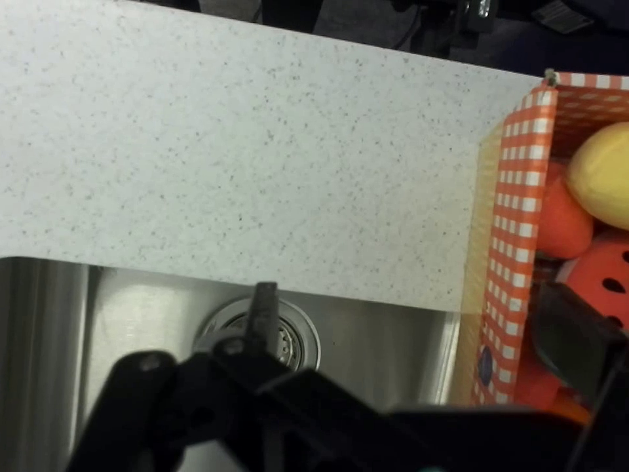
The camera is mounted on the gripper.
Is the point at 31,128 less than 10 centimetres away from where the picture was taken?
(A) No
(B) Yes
A
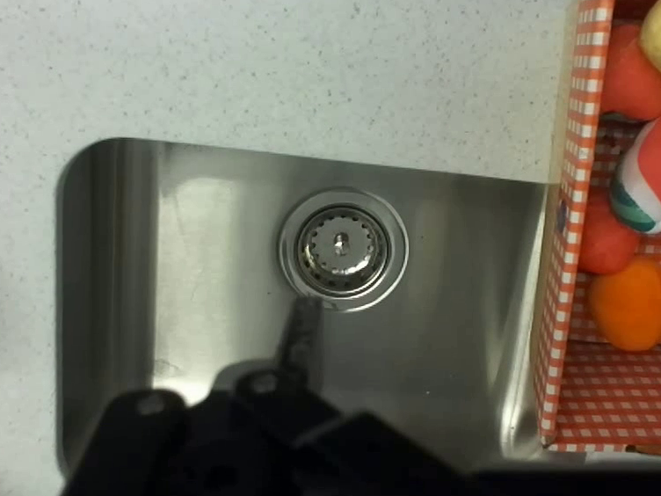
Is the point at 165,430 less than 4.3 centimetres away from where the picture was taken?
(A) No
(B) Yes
A
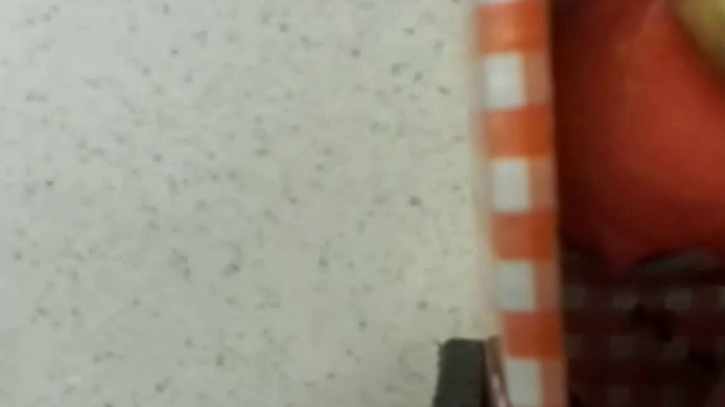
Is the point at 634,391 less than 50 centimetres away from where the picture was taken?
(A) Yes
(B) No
A
